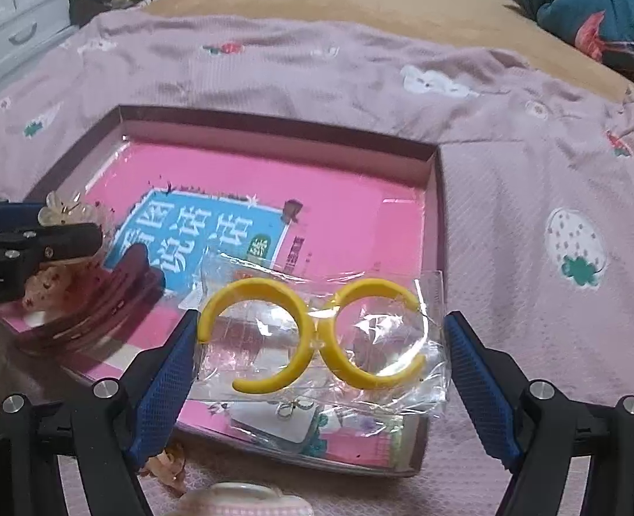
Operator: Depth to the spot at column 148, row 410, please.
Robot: 7.0 cm, roughly.
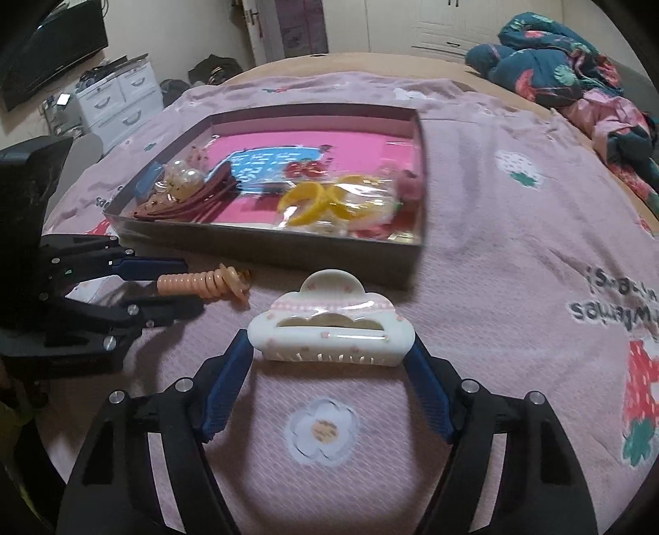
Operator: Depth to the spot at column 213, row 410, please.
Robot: 6.5 cm, roughly.
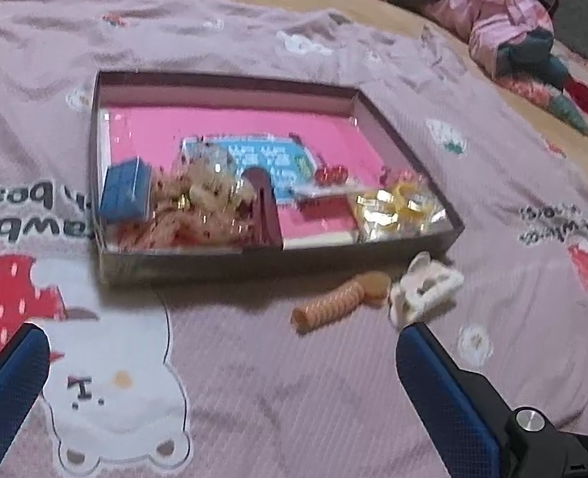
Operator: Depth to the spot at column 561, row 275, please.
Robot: 41.5 cm, roughly.
